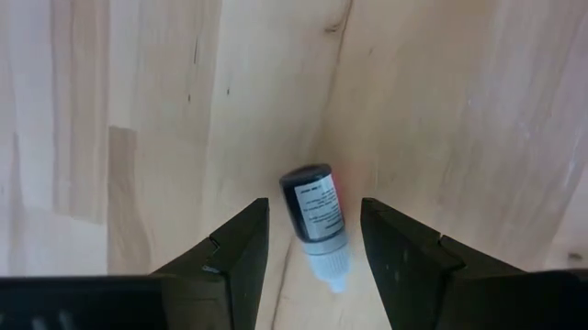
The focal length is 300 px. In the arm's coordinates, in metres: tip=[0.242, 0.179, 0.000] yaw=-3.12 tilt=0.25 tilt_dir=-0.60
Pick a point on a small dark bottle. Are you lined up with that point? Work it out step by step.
Small dark bottle: pixel (316, 218)
Where the gripper would land: (320, 213)
Offset right in the image ≈ -0.001 m
Offset up in the image ≈ 0.001 m
Image right, in the arm's axes = (cos(yaw), sin(yaw)) = (cos(-3.12), sin(-3.12)) = (-1.000, -0.022)
Image up, in the arm's axes = (-sin(yaw), cos(yaw)) = (0.022, -1.000)
Move = offset right × image right + offset up × image up = -0.001 × (-1.000, -0.022) + 0.001 × (0.022, -1.000) = (0.001, -0.001) m
Goal = tip + move = (0.242, 0.179) + (0.001, -0.001) = (0.243, 0.178) m
Length of the move = √(0.001² + (-0.001)²) = 0.001 m
Lined up (within 0.02 m)? 0.001 < 0.02, so yes
